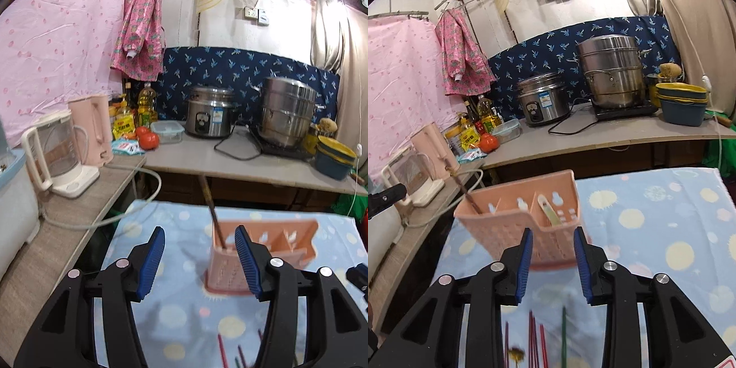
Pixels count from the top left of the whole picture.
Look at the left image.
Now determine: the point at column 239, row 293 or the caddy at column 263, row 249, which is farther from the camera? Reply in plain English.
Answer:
I think the point at column 239, row 293.
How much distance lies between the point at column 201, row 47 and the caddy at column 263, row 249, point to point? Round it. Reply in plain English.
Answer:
Straight line: 112cm.
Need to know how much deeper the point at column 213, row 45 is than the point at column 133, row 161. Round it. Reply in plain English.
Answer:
Roughly 27cm farther from the camera.
